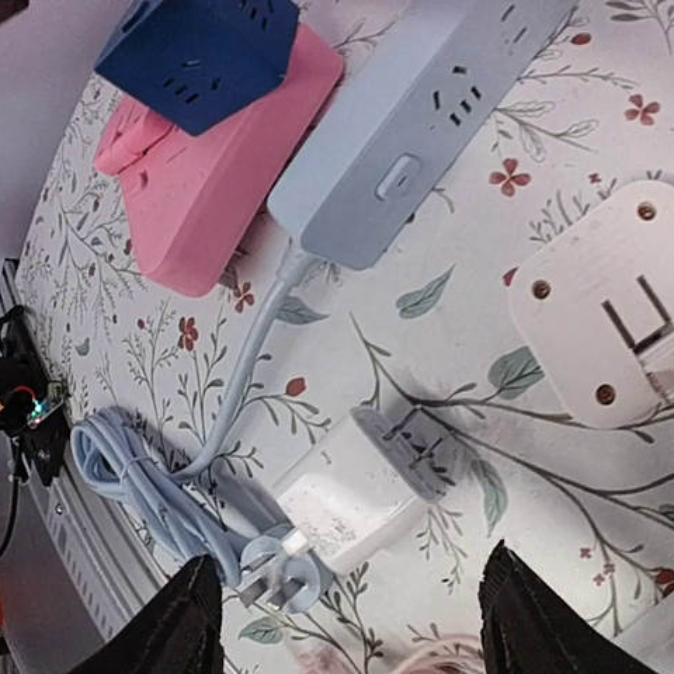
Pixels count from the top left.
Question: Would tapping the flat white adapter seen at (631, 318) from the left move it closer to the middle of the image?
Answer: No

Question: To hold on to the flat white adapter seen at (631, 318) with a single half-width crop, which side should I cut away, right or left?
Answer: Left

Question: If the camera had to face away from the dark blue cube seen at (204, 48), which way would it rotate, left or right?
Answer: Right

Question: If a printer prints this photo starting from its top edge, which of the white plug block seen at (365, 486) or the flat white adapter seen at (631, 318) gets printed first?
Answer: The flat white adapter

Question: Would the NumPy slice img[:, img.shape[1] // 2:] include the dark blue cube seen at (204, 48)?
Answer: No

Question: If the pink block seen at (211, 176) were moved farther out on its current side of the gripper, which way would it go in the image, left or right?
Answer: Left

